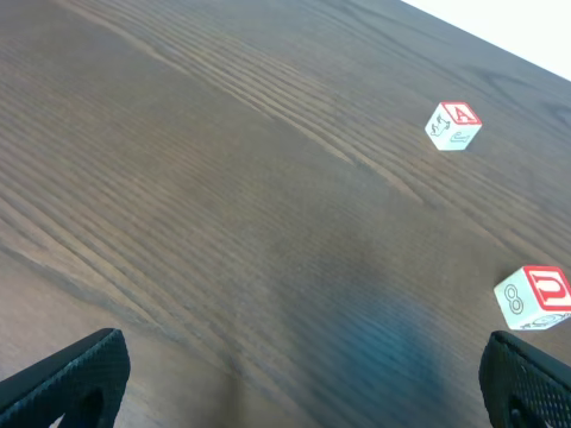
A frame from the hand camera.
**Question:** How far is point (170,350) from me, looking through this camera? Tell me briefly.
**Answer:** Somewhere near 0.194 metres.

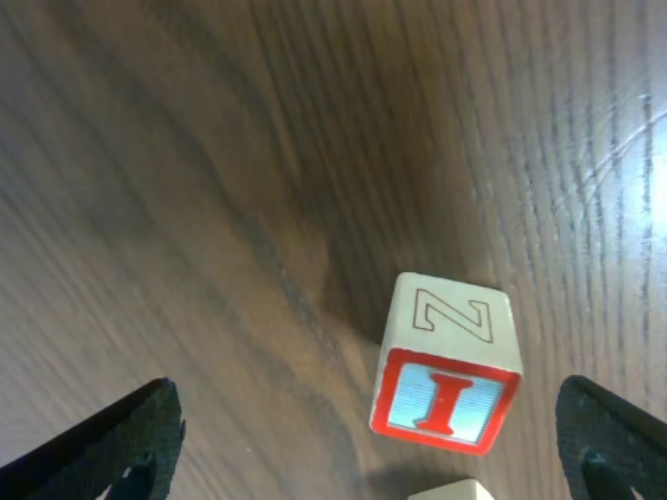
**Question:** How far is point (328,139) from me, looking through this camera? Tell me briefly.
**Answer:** Somewhere near 0.107 metres.

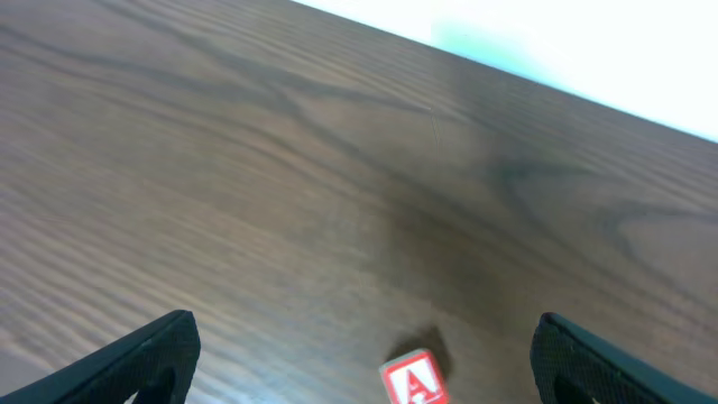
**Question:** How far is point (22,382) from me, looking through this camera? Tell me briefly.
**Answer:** Somewhere near 0.238 metres.

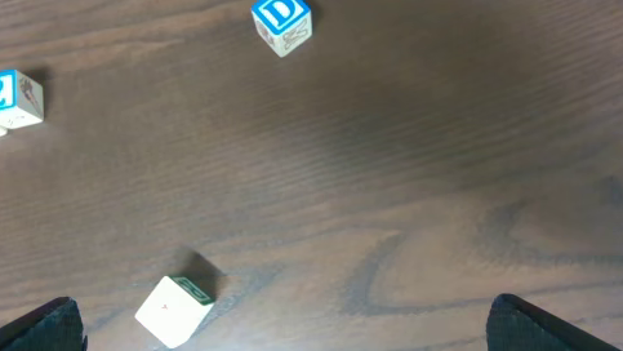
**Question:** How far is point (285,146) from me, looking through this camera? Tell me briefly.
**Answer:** Somewhere near 0.287 metres.

